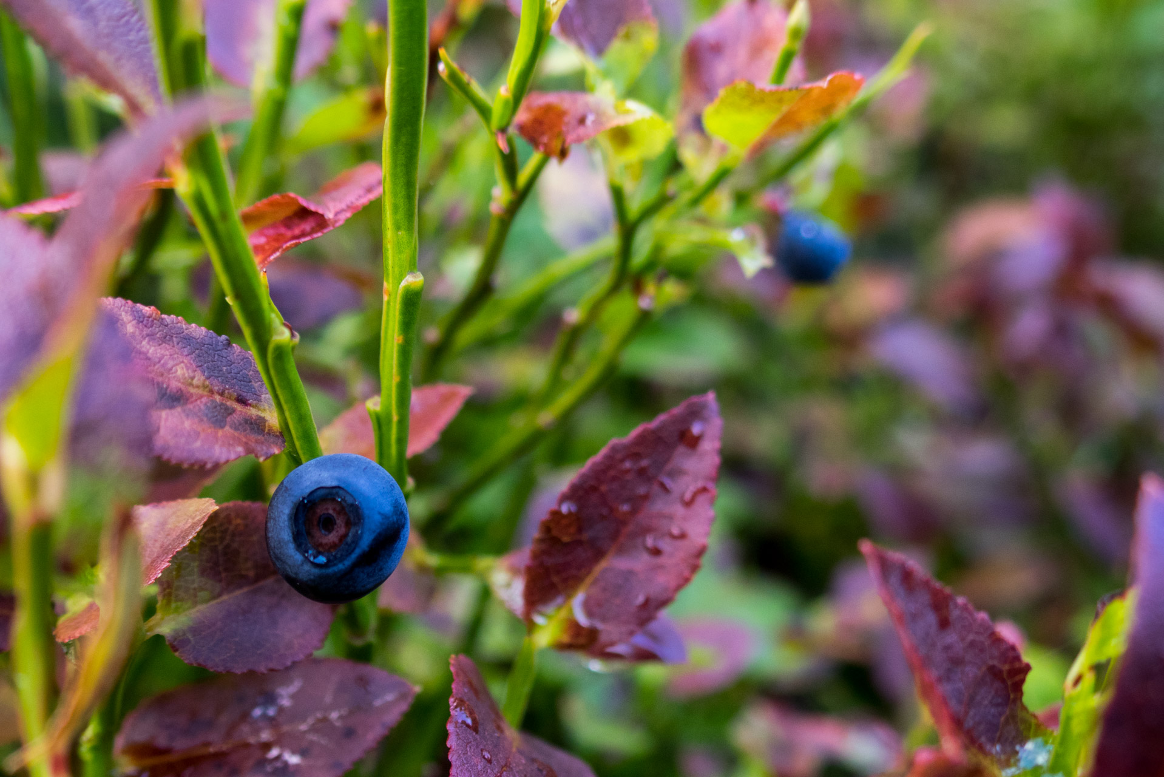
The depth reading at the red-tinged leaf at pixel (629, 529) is 2.8 inches.
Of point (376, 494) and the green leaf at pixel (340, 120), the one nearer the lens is point (376, 494).
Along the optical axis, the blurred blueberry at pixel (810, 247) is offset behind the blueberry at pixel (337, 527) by 1.6 inches.
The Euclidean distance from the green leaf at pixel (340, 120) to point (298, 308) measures 0.6 inches.
